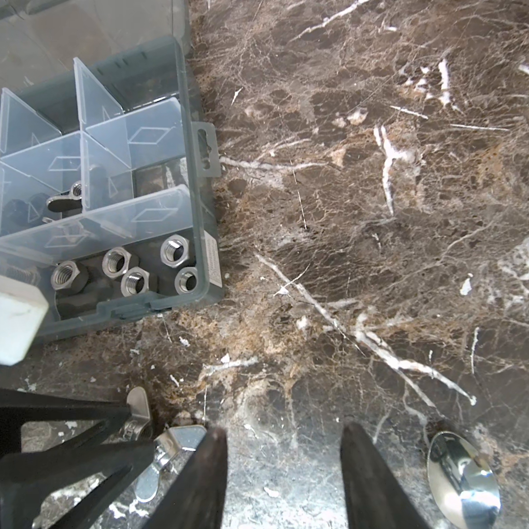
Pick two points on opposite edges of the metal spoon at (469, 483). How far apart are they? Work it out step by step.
Actual span ≈ 3.6 cm
Edge pixels: (437, 505), (490, 470)
Span in pixels = √((490 - 437)² + (505 - 470)²) = 64 px
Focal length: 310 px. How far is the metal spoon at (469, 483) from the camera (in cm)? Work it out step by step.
Distance = focal length · actual span / span in pixels = 310 · 3.6 / 64 = 17.4 cm
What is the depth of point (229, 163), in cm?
25.8
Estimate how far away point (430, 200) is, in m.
0.221
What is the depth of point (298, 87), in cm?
26.3
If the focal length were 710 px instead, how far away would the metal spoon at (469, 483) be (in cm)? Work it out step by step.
Distance = focal length · actual span / span in pixels = 710 · 3.6 / 64 = 39.9 cm
